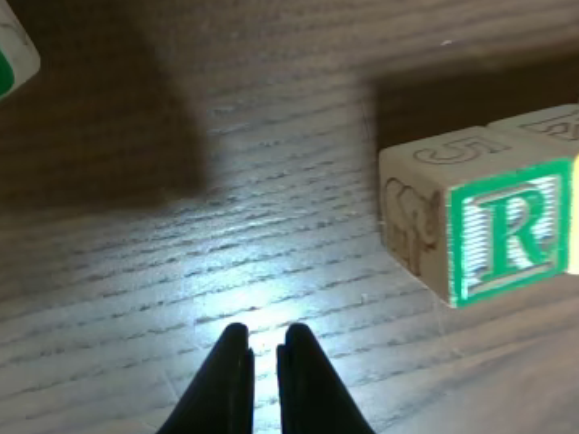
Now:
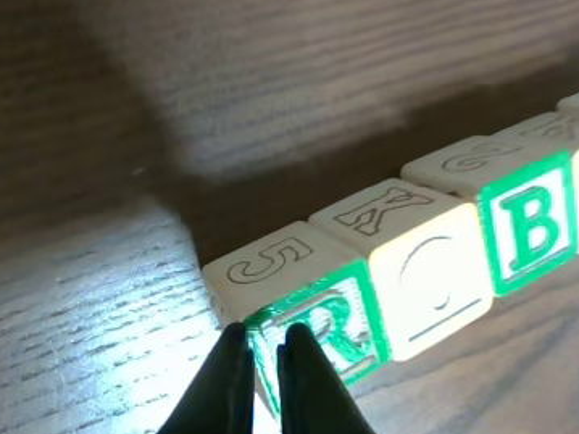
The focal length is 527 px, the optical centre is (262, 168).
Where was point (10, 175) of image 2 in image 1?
[347, 32]
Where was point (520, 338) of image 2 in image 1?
out of view
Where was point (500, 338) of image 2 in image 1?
out of view
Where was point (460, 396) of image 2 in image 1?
out of view
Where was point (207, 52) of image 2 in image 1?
out of view
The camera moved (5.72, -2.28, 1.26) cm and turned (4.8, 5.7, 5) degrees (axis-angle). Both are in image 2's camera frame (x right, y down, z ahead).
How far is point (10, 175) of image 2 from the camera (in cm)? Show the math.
Same point in image 1: (347, 32)
Lens distortion: small
Without the rotation = (347, 32) rotated by (-4.8, -5.7, -5) degrees = (283, 75)
Shift in x = 283 − 10 = 273 px
Pixels from centre = 283 − 262 = 21 px
Depth = (focal length × move right − pixels from centre × move ahead) / shift = (527 × 5.72 − 21 × 1.26) / 273 = (3014.44 − 26.46) / 273 = 2987.98 / 273 = 10.9 cm
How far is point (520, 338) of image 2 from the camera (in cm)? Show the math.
Same point in image 1: out of view, so can't triangulate
Estimated depth ≈ 17.5 cm
